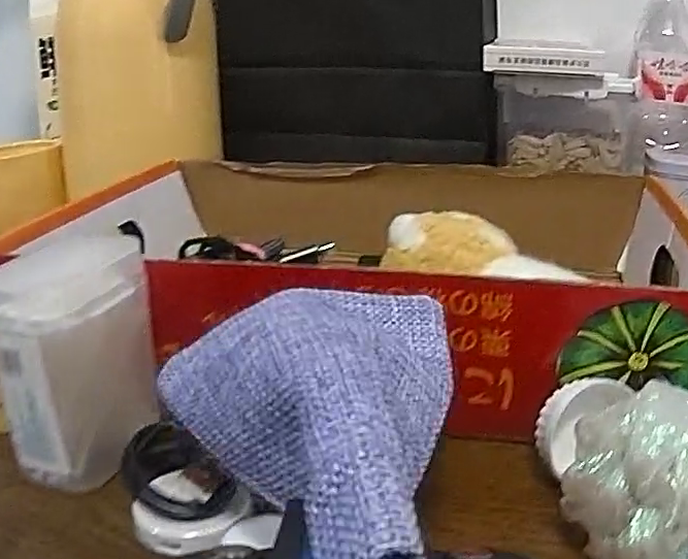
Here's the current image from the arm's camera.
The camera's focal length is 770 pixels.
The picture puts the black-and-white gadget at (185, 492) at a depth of 247 mm.
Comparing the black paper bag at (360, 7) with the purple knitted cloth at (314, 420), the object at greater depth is the black paper bag.
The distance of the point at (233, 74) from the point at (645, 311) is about 531 mm.
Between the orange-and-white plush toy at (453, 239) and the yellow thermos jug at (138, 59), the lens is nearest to the orange-and-white plush toy.
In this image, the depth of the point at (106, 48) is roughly 570 mm.
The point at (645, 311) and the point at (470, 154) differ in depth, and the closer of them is the point at (645, 311).
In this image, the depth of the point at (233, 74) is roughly 706 mm.
